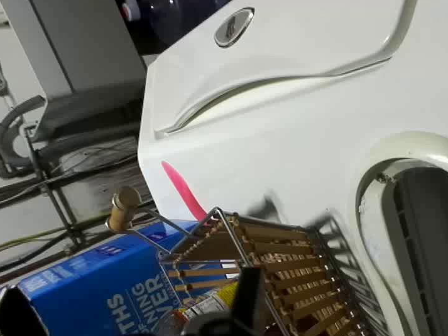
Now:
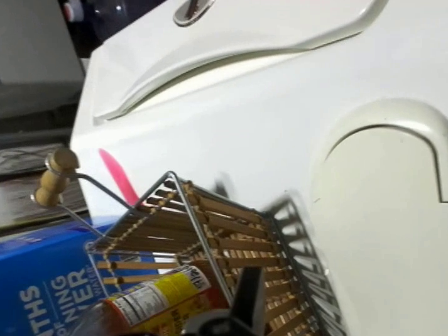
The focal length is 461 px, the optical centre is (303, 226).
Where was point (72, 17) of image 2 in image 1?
[130, 17]
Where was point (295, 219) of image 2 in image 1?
[337, 234]
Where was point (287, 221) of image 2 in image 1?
[331, 235]
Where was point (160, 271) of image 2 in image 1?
[227, 276]
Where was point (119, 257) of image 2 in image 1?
[188, 265]
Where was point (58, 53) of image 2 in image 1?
[121, 55]
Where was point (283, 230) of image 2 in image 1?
[328, 243]
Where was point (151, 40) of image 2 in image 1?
[197, 59]
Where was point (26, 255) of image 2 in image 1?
[108, 268]
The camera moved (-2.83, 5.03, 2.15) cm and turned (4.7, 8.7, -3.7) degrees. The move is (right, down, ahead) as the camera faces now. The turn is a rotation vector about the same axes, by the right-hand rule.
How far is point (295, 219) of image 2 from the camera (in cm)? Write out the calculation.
Same point in image 1: (337, 234)
Lens distortion: small
Corrected for the turn = (337, 234) rotated by (-4.7, -8.7, 3.7) degrees = (265, 272)
Parallax in y = 272 - 219 = 53 px
Pixels from centre = 272 - 226 = 46 px
Depth = (focal length · move down - pixels from centre · move ahead) / parallax = (461 · 5.03 - 46 · 2.15) / 53 = (2318.83 - 98.9) / 53 = 2219.93 / 53 = 41.9 cm
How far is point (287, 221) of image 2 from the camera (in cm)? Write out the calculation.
Same point in image 1: (331, 235)
Lens distortion: small
Corrected for the turn = (331, 235) rotated by (-4.7, -8.7, 3.7) degrees = (259, 273)
Parallax in y = 273 - 221 = 52 px
Pixels from centre = 273 - 226 = 47 px
Depth = (focal length · move down - pixels from centre · move ahead) / parallax = (461 · 5.03 - 47 · 2.15) / 52 = (2318.83 - 101.05) / 52 = 2217.78 / 52 = 42.6 cm
